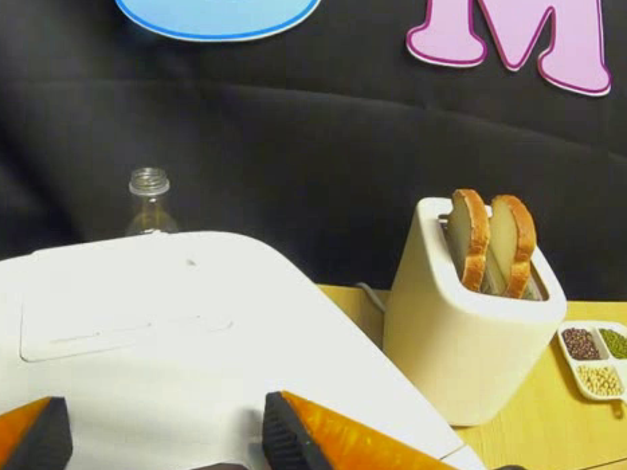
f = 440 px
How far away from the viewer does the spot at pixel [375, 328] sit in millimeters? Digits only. 527
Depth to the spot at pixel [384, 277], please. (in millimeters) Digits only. 684
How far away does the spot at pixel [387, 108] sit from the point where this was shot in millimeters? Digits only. 549
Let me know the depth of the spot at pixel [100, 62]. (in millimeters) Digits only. 475
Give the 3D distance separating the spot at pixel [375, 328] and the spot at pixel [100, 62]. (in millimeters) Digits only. 529
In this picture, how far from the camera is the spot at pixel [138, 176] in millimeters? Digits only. 392
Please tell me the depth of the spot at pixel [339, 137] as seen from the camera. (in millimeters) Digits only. 565
